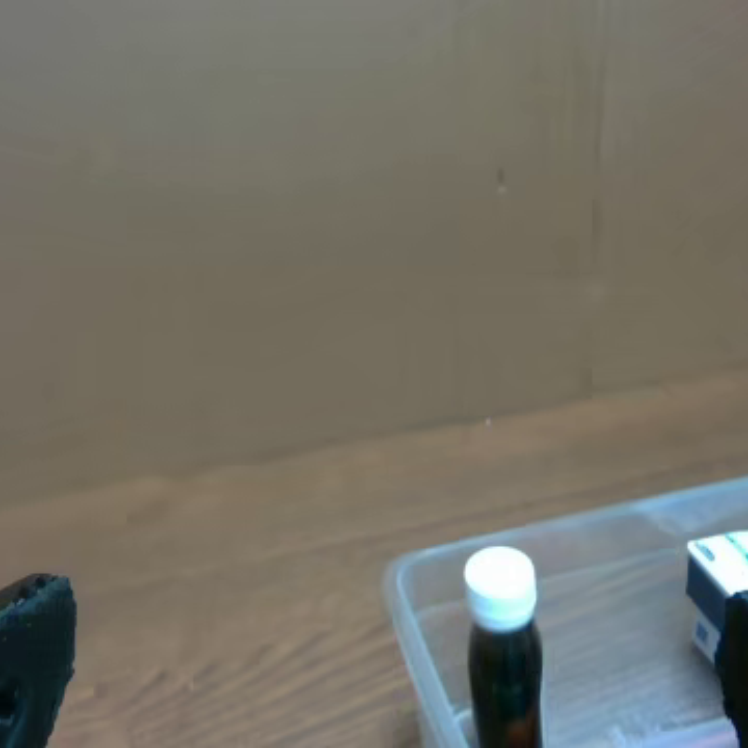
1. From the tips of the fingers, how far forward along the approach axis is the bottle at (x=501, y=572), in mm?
148 mm
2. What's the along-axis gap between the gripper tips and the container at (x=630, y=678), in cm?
18.9 cm
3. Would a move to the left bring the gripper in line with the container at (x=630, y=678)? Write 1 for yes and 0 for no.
0
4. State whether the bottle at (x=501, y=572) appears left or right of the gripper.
right
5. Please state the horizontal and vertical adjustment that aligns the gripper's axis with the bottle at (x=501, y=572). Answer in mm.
right: 45 mm, down: 127 mm
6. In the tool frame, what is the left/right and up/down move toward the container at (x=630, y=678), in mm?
right: 130 mm, down: 240 mm
